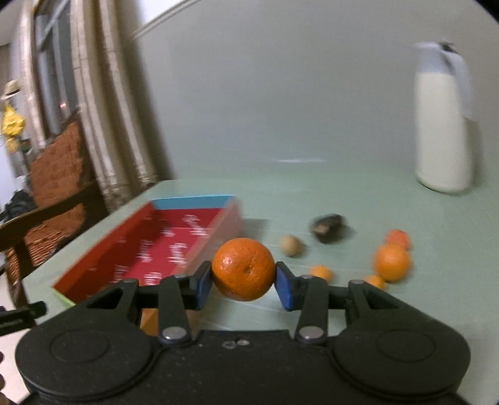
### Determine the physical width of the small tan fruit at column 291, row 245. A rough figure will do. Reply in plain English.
Side to side, the width of the small tan fruit at column 291, row 245 is about 3 cm.

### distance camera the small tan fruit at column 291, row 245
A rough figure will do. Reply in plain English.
Relative to the camera, the small tan fruit at column 291, row 245 sits at a depth of 26 cm.

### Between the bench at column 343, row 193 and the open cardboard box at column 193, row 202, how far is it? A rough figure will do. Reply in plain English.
The straight-line distance between the open cardboard box at column 193, row 202 and the bench at column 343, row 193 is 26 cm.

